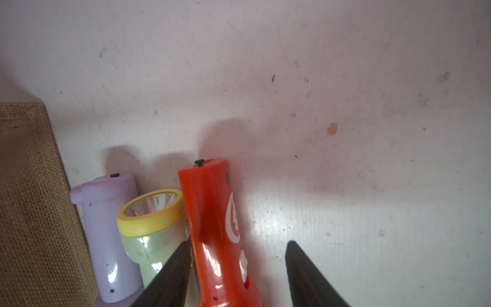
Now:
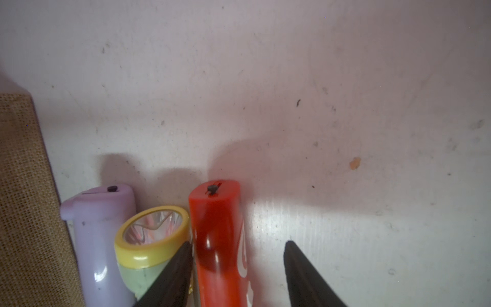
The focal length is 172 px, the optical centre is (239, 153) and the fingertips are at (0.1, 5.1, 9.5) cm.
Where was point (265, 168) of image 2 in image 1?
[250, 143]
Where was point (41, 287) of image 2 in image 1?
[58, 276]
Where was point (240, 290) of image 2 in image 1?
[232, 257]
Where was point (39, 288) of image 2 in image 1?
[57, 277]
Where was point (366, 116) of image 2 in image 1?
[337, 82]
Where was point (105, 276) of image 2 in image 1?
[112, 253]
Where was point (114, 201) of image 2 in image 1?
[117, 184]
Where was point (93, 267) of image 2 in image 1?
[100, 246]
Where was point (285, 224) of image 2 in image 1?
[274, 196]
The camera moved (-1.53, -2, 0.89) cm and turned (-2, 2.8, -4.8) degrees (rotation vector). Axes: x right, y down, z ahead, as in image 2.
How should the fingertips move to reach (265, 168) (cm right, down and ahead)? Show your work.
Match in image 1: (250, 143)
Lens distortion: small
With the camera's turn undone = (250, 143) rotated by (2, -2.8, 4.8) degrees = (243, 138)
Parallax in y = 138 - 168 = -30 px
Pixels from centre = 138 - 153 = -15 px
Depth = (focal length * move down - pixels from centre * move ahead) / parallax = (172 * (-2) - (-15) * 0.89) / (-30) = (-344 - (-13.35)) / (-30) = -330.65 / (-30) = 11.0 cm
Right of the camera = (x - centre x) * depth / focal length = (265 - 239) * 11.0 / 172 = 1.7 cm
Down from the camera = (y - centre y) * depth / focal length = (168 - 153) * 11.0 / 172 = 1.0 cm
Offset = (right, down, depth) - fingertips = (1.7, 1.0, 11.0) - (0.1, 5.1, 9.5) = (1.6, -4.1, 1.5) cm
Would closing now pinch that exact spot? no
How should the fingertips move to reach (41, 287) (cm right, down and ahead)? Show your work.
Match in image 1: (58, 276)
Lens distortion: small
With the camera's turn undone = (58, 276) rotated by (2, -2.8, 4.8) degrees = (34, 257)
Parallax in y = 257 - 287 = -30 px
Pixels from centre = 257 - 153 = 104 px
Depth = (focal length * move down - pixels from centre * move ahead) / parallax = (172 * (-2) - 104 * 0.89) / (-30) = (-344 - 92.56) / (-30) = -436.56 / (-30) = 14.6 cm
Right of the camera: about -16.8 cm
Down from the camera: about 10.7 cm
Offset = (right, down, depth) - fingertips = (-16.8, 10.7, 14.6) - (0.1, 5.1, 9.5) = (-16.9, 5.6, 5.1) cm
Would closing now pinch that exact spot? no
